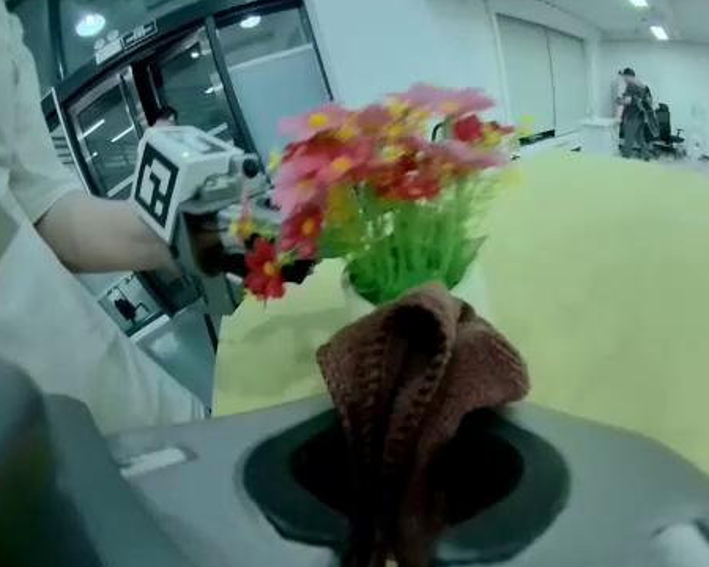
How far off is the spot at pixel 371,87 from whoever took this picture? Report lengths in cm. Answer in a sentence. The estimated depth of the spot at pixel 371,87 from the camera is 193.5 cm.
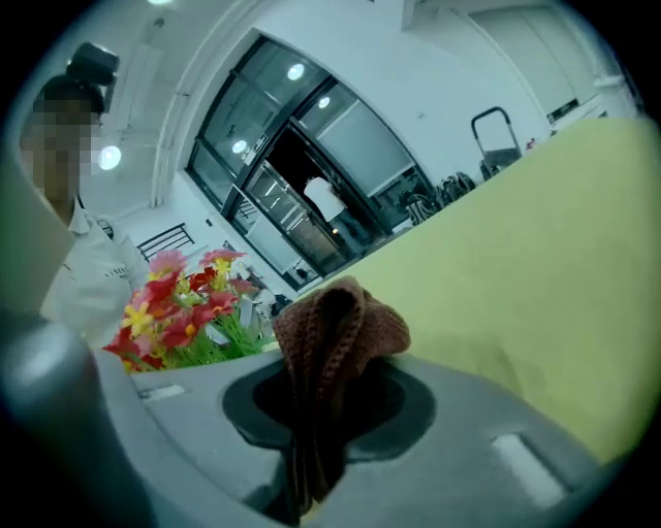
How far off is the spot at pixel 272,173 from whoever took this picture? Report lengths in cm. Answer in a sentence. The estimated depth of the spot at pixel 272,173 from the camera is 253.7 cm.
